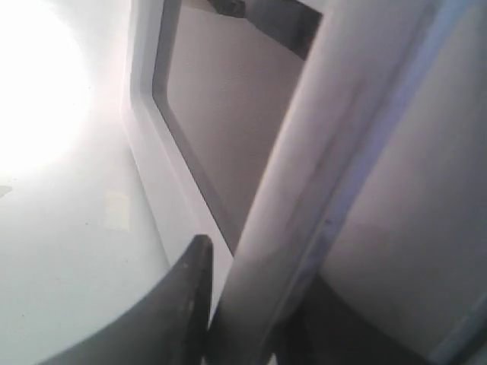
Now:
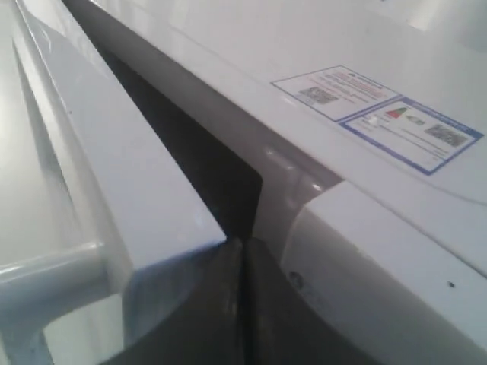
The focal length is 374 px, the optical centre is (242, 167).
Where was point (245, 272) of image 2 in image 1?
on the gripper
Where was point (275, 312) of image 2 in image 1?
on the gripper
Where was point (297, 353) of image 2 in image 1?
on the gripper
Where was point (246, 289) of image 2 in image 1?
on the gripper
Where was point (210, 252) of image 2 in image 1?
moved
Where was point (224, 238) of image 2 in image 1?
moved
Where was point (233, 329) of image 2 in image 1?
on the gripper
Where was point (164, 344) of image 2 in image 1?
on the gripper
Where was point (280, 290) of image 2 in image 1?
on the gripper
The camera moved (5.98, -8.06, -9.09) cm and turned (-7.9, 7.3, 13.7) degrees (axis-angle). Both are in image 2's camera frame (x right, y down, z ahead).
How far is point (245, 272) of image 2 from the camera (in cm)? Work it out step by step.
In image 1: it moves with the camera, so can't triangulate
Depth ≈ 9.8 cm
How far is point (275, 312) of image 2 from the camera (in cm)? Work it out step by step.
In image 1: it moves with the camera, so can't triangulate
Depth ≈ 7.7 cm
